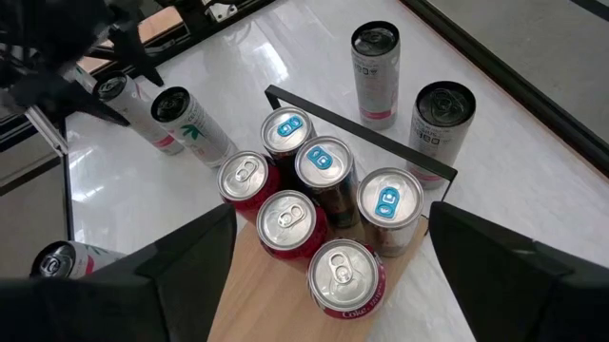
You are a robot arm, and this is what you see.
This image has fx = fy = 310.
Query: Suppose a camera move to centre the white can at (x=117, y=90) is too large. Which side of centre will the white can at (x=117, y=90) end up on, right or left?
Result: Right.
Query: Cutting the photo along a vertical line between the red cola can at (x=248, y=174) and the white can at (x=117, y=90), which half, right or left, would the white can at (x=117, y=90) end up in?
Result: Left.
Query: Reading the photo row by row from the top, which of the red cola can at (x=248, y=174) or the white can at (x=117, y=90) would you reach first?
Result: The white can.
